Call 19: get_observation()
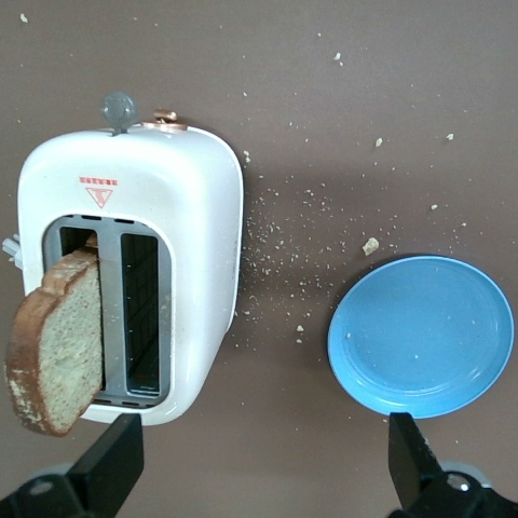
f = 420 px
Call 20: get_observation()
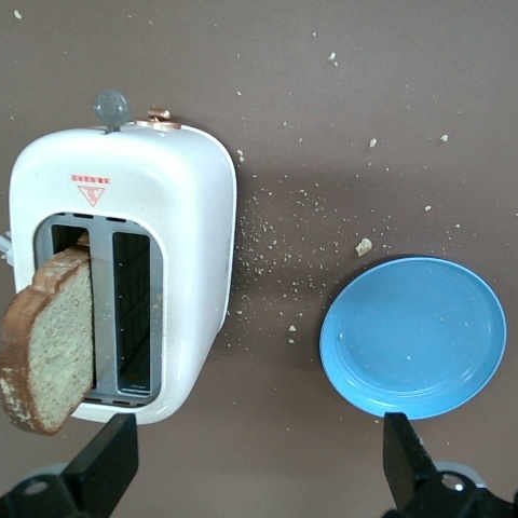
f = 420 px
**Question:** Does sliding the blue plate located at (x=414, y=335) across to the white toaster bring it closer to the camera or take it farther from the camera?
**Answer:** closer

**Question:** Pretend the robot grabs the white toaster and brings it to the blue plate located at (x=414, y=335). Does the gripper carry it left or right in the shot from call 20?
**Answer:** right

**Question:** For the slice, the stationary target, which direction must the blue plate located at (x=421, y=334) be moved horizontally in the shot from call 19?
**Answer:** left

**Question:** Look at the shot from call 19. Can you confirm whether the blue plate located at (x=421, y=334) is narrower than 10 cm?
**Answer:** no

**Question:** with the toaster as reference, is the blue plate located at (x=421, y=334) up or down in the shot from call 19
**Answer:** down

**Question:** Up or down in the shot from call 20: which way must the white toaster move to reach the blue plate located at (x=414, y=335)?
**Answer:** down

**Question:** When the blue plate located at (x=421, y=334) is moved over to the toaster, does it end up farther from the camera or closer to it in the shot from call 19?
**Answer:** closer

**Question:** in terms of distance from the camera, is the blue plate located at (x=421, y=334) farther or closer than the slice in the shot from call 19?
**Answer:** farther

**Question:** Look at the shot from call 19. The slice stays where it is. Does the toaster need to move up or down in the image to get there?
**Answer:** down

